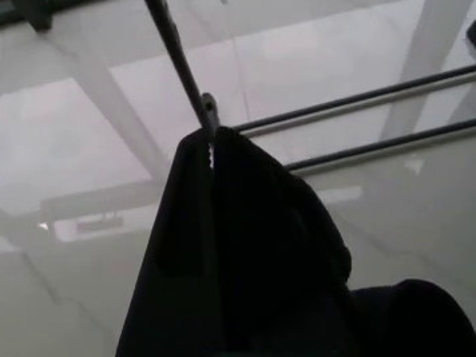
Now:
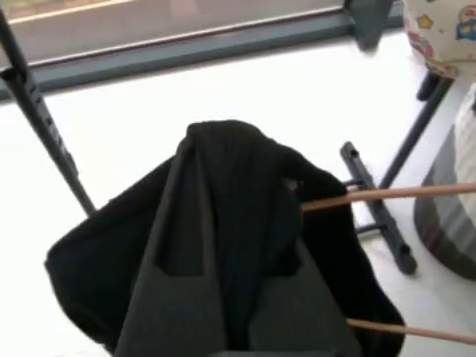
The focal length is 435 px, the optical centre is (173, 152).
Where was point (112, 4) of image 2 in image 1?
out of view
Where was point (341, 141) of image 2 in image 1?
[471, 18]
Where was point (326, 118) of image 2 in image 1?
out of view
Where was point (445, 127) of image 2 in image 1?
out of view
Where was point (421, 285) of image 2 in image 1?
out of view
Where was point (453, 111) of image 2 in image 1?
out of view
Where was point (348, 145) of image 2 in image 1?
out of view
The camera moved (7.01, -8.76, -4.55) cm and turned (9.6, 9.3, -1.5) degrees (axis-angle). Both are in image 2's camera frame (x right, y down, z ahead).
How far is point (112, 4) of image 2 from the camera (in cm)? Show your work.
Match in image 1: out of view, so can't triangulate
Depth by eye ≈ 134.0 cm
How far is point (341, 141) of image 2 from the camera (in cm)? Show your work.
Match in image 1: (471, 18)
Lens distortion: too large to triangulate
Depth by eye ≈ 128.0 cm
